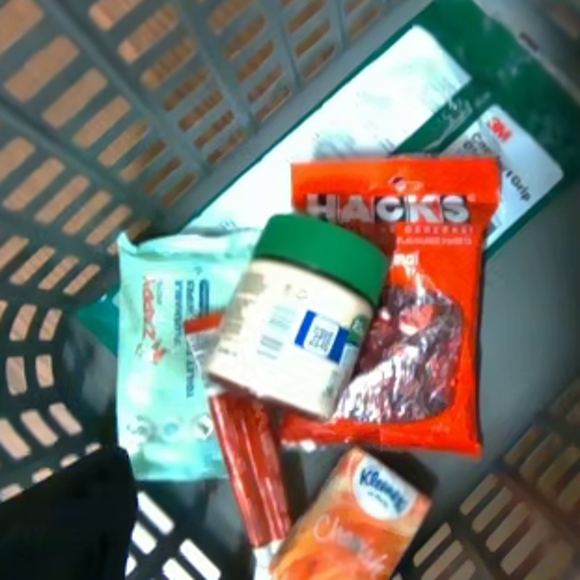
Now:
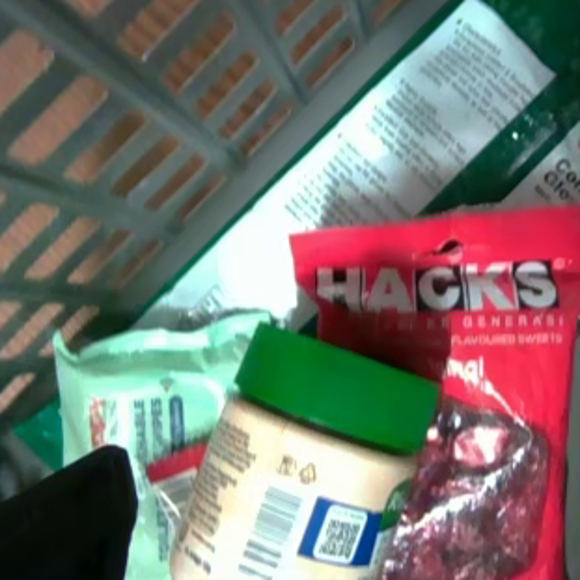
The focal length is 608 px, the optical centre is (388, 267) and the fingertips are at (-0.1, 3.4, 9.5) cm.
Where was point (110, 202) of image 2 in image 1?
[176, 132]
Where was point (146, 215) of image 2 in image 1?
[193, 151]
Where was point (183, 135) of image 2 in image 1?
[226, 92]
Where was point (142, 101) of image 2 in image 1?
[210, 60]
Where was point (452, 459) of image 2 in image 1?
[397, 330]
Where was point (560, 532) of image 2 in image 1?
[472, 383]
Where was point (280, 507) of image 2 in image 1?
[283, 315]
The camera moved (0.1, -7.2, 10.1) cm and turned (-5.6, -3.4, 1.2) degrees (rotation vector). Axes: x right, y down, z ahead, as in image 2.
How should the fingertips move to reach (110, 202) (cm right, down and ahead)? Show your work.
Match in image 1: (176, 132)
Lens distortion: small
Without the rotation = (176, 132) rotated by (5.6, 3.4, -1.2) degrees = (207, 75)
Disparity in y = 75 - 202 = -127 px
Pixels from centre = 75 - 267 = -192 px
Depth = (focal length * move down - pixels from centre * move ahead) / disparity = (608 * (-7.2) - (-192) * 10.1) / (-127) = (-4377.6 - (-1939.2)) / (-127) = -2438.4 / (-127) = 19.2 cm
Right of the camera = (x - centre x) * depth / focal length = (110 - 388) * 19.2 / 608 = -8.8 cm
Down from the camera = (y - centre y) * depth / focal length = (202 - 267) * 19.2 / 608 = -2.1 cm
Offset = (right, down, depth) - fingertips = (-8.8, -2.1, 19.2) - (-0.1, 3.4, 9.5) = (-8.7, -5.5, 9.7) cm
If I closed now, would that point be between the fingertips? no
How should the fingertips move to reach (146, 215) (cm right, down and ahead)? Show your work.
Match in image 1: (193, 151)
Lens distortion: small
Without the rotation = (193, 151) rotated by (5.6, 3.4, -1.2) degrees = (225, 94)
Disparity in y = 94 - 215 = -121 px
Pixels from centre = 94 - 267 = -173 px
Depth = (focal length * move down - pixels from centre * move ahead) / disparity = (608 * (-7.2) - (-173) * 10.1) / (-121) = (-4377.6 - (-1747.3)) / (-121) = -2630.3 / (-121) = 21.7 cm
Right of the camera = (x - centre x) * depth / focal length = (146 - 388) * 21.7 / 608 = -8.6 cm
Down from the camera = (y - centre y) * depth / focal length = (215 - 267) * 21.7 / 608 = -1.9 cm
Offset = (right, down, depth) - fingertips = (-8.6, -1.9, 21.7) - (-0.1, 3.4, 9.5) = (-8.5, -5.3, 12.2) cm
If I closed now, would that point be between the fingertips? no
